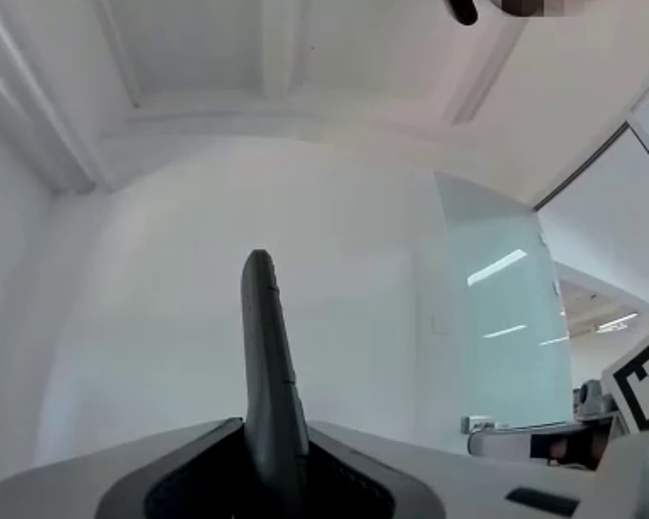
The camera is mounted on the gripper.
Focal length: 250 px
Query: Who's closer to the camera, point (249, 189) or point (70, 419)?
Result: That would be point (70, 419).
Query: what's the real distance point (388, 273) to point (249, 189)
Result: They're about 819 millimeters apart.
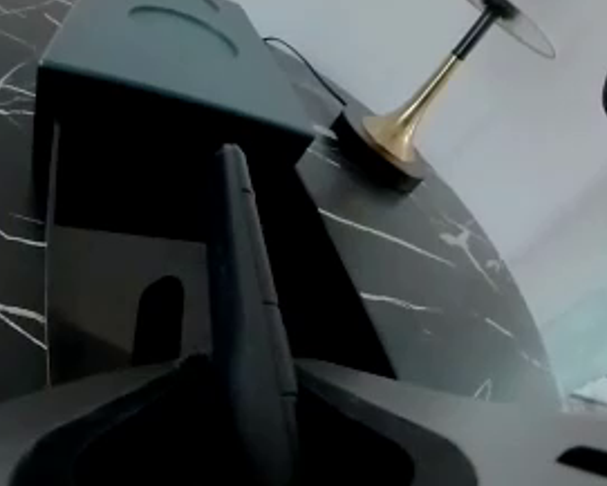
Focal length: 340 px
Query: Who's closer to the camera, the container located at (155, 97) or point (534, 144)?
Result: That would be the container located at (155, 97).
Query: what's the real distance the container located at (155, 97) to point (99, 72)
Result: They're about 28 millimeters apart.
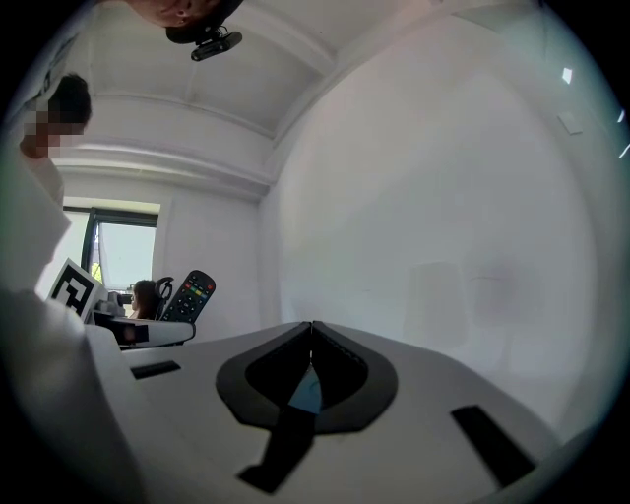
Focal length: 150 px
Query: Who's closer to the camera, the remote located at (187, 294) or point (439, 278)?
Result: That would be the remote located at (187, 294).
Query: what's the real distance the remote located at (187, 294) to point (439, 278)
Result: They're about 435 millimeters apart.
